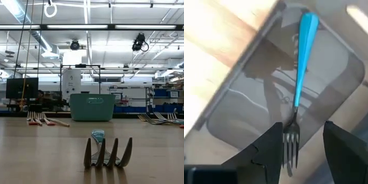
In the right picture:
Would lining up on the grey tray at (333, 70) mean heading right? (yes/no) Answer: Yes.
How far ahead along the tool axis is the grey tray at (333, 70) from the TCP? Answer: 100 mm in the pointing direction.
